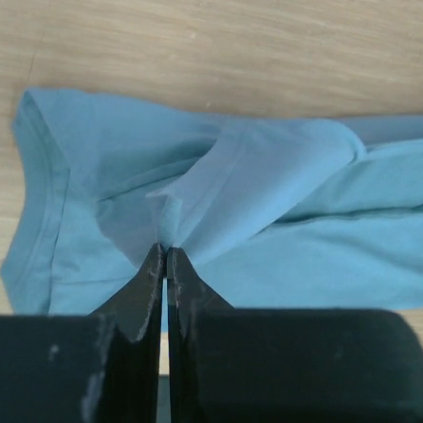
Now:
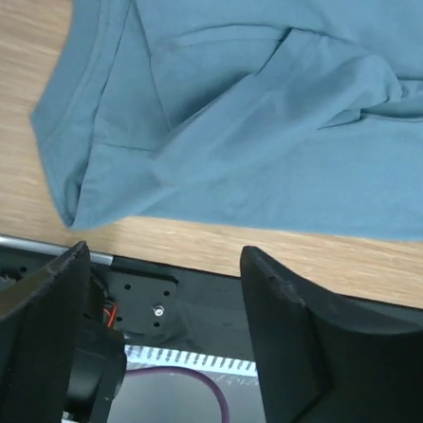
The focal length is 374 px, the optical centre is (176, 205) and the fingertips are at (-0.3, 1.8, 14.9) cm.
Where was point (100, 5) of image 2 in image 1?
[45, 183]
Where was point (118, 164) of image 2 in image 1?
[75, 298]
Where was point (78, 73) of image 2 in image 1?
[34, 233]
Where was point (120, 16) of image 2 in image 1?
[62, 188]
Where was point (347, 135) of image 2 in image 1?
[257, 242]
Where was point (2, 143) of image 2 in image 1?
out of view
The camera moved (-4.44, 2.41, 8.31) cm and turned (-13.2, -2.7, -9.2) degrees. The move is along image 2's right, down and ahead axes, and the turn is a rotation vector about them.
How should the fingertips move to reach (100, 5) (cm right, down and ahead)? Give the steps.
Same point in image 1: (45, 183)
Lens distortion: small
Corrected for the turn = (45, 183) rotated by (13.2, 2.7, 9.2) degrees = (71, 75)
Shift in y = 75 - 5 = 70 px
Pixels from centre = 75 - 205 = -130 px
Depth = (focal length · move down - pixels from centre · move ahead) / shift = (374 · 2.41 - (-130) · 8.31) / 70 = (901.34 - (-1080.3)) / 70 = 1981.64 / 70 = 28.3 cm
Right of the camera ≈ -5.8 cm
Down from the camera ≈ -15.3 cm
From the fingertips = (right, down, depth) - fingertips = (-5.8, -15.3, 28.3) - (-0.3, 1.8, 14.9) = (-5.5, -17.1, 13.4) cm
Between the fingers? no
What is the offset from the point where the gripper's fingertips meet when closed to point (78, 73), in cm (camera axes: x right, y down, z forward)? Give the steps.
Same point in image 1: (34, 233)
Lens distortion: small
Corrected for the turn = (34, 233) rotated by (13.2, 2.7, 9.2) degrees = (56, 125)
Shift in y = 125 - 73 = 52 px
Pixels from centre = 125 - 205 = -80 px
Depth = (focal length · move down - pixels from centre · move ahead) / shift = (374 · 2.41 - (-80) · 8.31) / 52 = (901.34 - (-664.8)) / 52 = 1566.14 / 52 = 30.1 cm
Right of the camera = (x - centre x) · depth / focal length = (78 - 176) · 30.1 / 374 = -7.9 cm
Down from the camera = (y - centre y) · depth / focal length = (73 - 205) · 30.1 / 374 = -10.6 cm
From the fingertips = (right, down, depth) - fingertips = (-7.9, -10.6, 30.1) - (-0.3, 1.8, 14.9) = (-7.6, -12.4, 15.2) cm
Between the fingers? no
